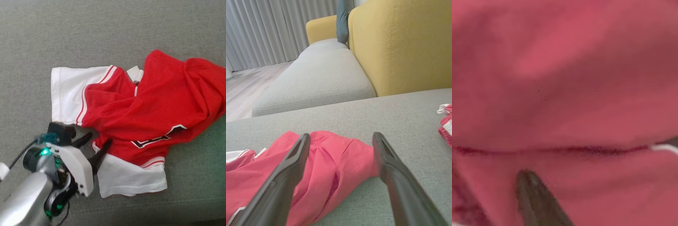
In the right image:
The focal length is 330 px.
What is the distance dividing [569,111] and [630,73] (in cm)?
2.1

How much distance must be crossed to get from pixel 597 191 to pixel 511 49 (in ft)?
0.170

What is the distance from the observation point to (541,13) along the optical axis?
0.096m

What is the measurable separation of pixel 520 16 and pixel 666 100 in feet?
0.180

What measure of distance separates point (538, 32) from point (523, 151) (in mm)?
34

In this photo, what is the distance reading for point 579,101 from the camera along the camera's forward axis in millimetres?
100

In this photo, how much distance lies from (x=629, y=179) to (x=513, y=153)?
0.037 metres

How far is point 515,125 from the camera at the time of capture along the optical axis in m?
0.092

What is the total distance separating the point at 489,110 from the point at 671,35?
0.057 metres

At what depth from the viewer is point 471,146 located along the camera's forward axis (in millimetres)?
91

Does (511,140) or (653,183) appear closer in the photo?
(511,140)

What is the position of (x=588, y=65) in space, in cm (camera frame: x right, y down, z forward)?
(0.5, -1.3, 9.6)

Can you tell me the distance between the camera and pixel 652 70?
0.111 m

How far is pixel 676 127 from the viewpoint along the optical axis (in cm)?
11.6

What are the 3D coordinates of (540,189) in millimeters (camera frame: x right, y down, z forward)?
(-6, 22, 94)

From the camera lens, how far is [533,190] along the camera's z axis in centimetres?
9.4

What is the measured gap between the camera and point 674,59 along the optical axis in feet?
0.373

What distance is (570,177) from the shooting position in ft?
0.345

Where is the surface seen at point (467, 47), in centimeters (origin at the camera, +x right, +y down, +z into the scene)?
(-2.2, -1.6, 7.7)

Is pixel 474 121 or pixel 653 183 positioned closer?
pixel 474 121
